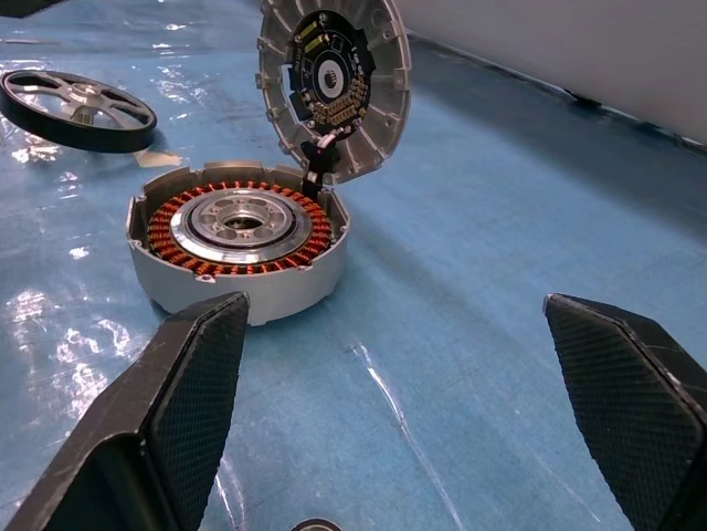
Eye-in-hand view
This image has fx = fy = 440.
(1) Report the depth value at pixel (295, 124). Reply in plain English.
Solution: It's about 8.6 inches away.
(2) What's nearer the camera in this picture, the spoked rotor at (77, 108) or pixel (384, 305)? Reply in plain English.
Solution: Going with pixel (384, 305).
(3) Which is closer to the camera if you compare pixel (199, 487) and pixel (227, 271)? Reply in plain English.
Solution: Going with pixel (199, 487).
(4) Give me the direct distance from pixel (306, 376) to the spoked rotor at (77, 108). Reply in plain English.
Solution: Approximately 9.2 inches.
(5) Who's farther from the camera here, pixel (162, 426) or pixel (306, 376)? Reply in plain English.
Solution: Pixel (306, 376) sits farther back.
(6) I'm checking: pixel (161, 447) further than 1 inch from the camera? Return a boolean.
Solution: true
